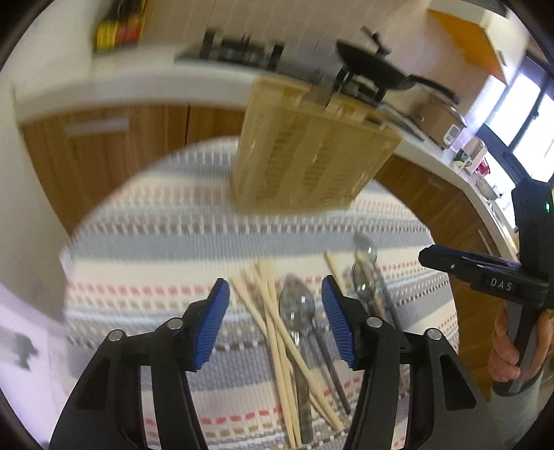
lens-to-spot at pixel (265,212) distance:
26.1 cm
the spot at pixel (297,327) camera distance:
19.5 cm
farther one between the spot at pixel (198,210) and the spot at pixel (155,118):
the spot at pixel (155,118)
